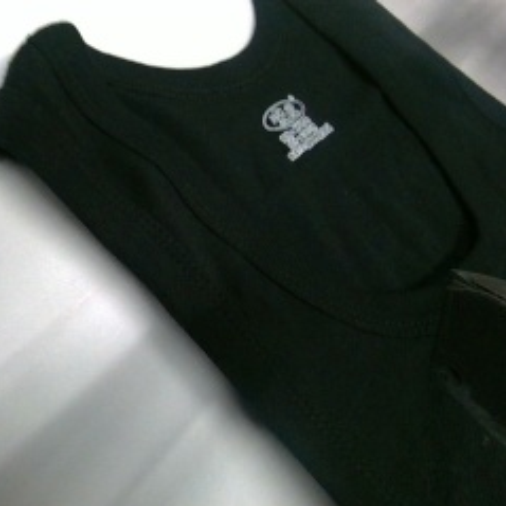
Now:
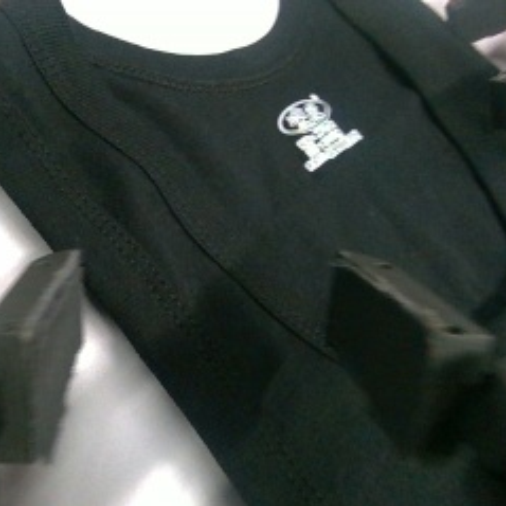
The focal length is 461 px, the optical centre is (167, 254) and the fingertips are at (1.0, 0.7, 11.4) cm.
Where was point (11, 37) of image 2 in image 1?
[44, 65]
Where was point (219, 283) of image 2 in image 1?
[226, 255]
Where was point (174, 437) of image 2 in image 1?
[206, 375]
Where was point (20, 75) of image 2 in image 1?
[54, 97]
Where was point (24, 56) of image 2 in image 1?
[55, 81]
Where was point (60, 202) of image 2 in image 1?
[96, 197]
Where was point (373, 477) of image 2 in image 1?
[360, 399]
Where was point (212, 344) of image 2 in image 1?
[227, 302]
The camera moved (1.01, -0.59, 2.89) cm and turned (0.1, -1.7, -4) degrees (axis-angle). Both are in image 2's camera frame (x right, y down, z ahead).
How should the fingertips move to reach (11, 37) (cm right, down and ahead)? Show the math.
Match in image 1: (44, 65)
Lens distortion: small
Corrected for the turn = (44, 65) rotated by (-0.1, 1.7, 4) degrees = (72, 60)
Shift in x = 72 - 11 = 61 px
Pixels from centre = 72 - 167 = -95 px
Depth = (focal length * move right - pixels from centre * move ahead) / shift = (461 * 1.01 - (-95) * 2.89) / 61 = (465.61 - (-274.55)) / 61 = 740.16 / 61 = 12.1 cm
Right of the camera = (x - centre x) * depth / focal length = (11 - 167) * 12.1 / 461 = -4.1 cm
Down from the camera = (y - centre y) * depth / focal length = (37 - 254) * 12.1 / 461 = -5.7 cm
Offset = (right, down, depth) - fingertips = (-4.1, -5.7, 12.1) - (1.0, 0.7, 11.4) = (-5.1, -6.4, 0.7) cm
Between the fingers? no
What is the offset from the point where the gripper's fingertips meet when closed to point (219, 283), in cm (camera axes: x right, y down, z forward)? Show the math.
Match in image 1: (226, 255)
Lens distortion: small
Corrected for the turn = (226, 255) rotated by (-0.1, 1.7, 4) degrees = (240, 260)
Shift in y = 260 - 283 = -23 px
Pixels from centre = 260 - 254 = 6 px
Depth = (focal length * move down - pixels from centre * move ahead) / shift = (461 * (-0.59) - 6 * 2.89) / (-23) = (-271.99 - 17.34) / (-23) = -289.33 / (-23) = 12.6 cm
Right of the camera = (x - centre x) * depth / focal length = (219 - 167) * 12.6 / 461 = 1.4 cm
Down from the camera = (y - centre y) * depth / focal length = (283 - 254) * 12.6 / 461 = 0.8 cm
Offset = (right, down, depth) - fingertips = (1.4, 0.8, 12.6) - (1.0, 0.7, 11.4) = (0.4, 0.1, 1.2) cm
Between the fingers? maybe
